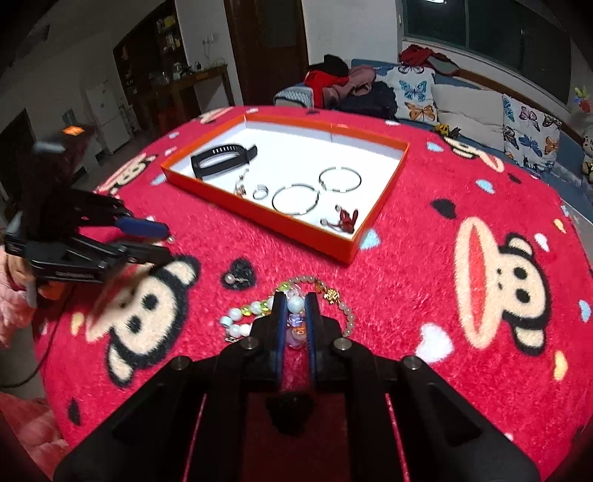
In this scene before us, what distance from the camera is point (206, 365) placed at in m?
0.070

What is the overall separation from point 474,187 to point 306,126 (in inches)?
10.38

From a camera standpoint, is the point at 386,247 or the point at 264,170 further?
the point at 264,170

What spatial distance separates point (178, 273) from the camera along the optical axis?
18.9cm

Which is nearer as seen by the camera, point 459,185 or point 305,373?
point 305,373

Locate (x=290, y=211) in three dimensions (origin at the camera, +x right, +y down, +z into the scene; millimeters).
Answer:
(-7, -30, 223)

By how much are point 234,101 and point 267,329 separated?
283.3 cm

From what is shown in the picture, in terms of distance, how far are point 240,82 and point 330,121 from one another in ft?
7.750

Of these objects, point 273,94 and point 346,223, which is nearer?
point 346,223

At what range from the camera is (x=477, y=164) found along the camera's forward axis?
266 mm

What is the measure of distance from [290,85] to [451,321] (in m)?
2.550

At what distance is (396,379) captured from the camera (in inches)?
2.48

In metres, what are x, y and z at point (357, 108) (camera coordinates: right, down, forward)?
(0.364, -0.808, 1.172)

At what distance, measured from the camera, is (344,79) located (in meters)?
1.186

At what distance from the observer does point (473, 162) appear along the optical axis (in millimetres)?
269

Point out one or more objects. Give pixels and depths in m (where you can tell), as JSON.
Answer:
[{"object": "pink sleeve", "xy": [11, 307]}, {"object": "red monkey-print blanket", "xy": [407, 259], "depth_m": 0.179}, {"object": "beaded bracelet", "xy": [296, 315]}]

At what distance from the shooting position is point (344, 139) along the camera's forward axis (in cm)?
29.8

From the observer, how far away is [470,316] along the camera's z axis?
13.5 centimetres
